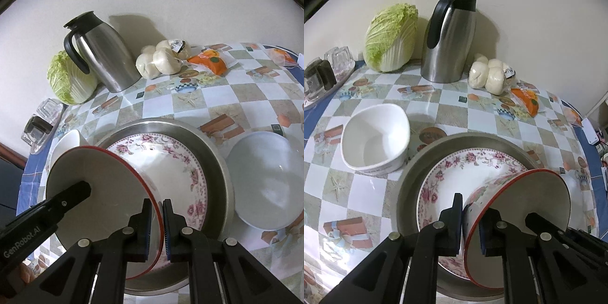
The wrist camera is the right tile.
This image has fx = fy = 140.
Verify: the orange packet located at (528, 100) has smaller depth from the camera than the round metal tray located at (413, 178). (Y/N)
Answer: N
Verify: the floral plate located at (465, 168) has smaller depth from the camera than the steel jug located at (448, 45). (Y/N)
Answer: Y
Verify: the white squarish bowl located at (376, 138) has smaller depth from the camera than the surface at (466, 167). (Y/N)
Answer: N
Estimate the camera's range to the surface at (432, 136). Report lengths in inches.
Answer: Depth: 10.5 in.
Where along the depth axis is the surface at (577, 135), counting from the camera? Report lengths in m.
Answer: About 0.394 m.
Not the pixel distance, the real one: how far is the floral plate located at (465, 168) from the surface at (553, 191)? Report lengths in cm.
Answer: It comes to 12.4 cm.
